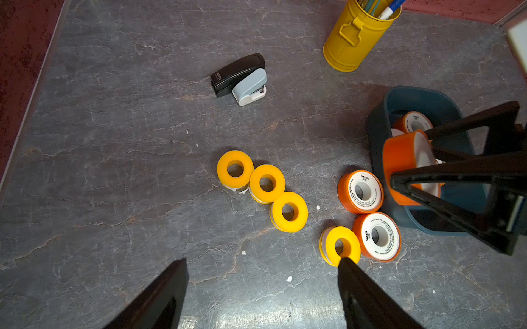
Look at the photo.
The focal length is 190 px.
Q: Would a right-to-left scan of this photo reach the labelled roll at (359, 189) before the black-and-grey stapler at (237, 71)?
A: yes
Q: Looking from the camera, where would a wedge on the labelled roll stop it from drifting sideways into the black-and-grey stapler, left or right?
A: left
